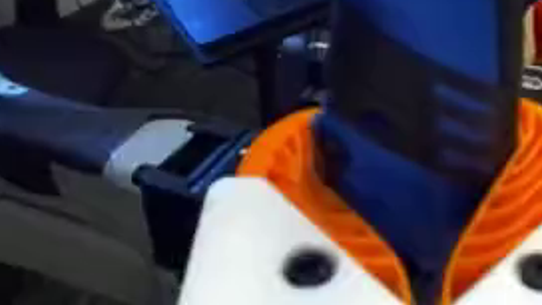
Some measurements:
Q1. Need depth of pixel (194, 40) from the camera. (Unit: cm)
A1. It's roughly 98.3 centimeters from the lens.

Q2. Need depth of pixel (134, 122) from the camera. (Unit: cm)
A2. It's roughly 43.9 centimeters from the lens.

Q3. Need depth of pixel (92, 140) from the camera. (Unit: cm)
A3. It's roughly 42.9 centimeters from the lens.

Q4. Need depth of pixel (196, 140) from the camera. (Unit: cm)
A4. It's roughly 42.2 centimeters from the lens.

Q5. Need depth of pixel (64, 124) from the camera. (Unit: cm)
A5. It's roughly 44.3 centimeters from the lens.

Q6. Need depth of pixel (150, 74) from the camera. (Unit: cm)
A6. It's roughly 269.0 centimeters from the lens.

